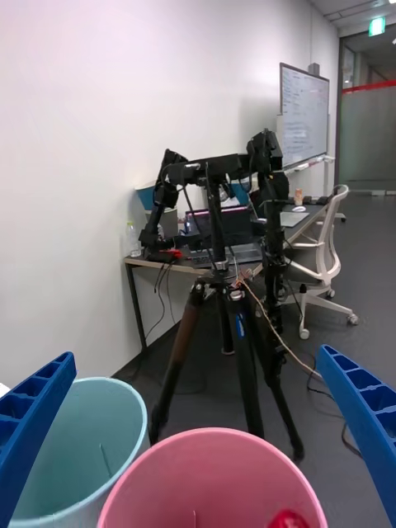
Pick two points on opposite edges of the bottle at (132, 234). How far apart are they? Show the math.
True size ≈ 20.3 cm
Edges: (132, 222), (134, 256)
Apparent size = √((134 − 132)² + (256 − 222)²) = 34 px
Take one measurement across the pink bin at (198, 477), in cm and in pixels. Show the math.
True size ≈ 15.0 cm
Edges: (120, 478), (304, 478)
Apparent size = 304 − 120 = 184 px
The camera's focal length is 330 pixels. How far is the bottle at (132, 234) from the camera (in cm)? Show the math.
Depth = focal length × true size / apparent size = 330 × 20.3 / 34 = 197.0 cm
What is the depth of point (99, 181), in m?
1.666
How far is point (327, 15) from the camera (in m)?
4.469
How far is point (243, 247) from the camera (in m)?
1.827
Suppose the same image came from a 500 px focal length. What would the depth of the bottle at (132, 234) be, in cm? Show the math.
Depth = focal length × true size / apparent size = 500 × 20.3 / 34 = 298.5 cm
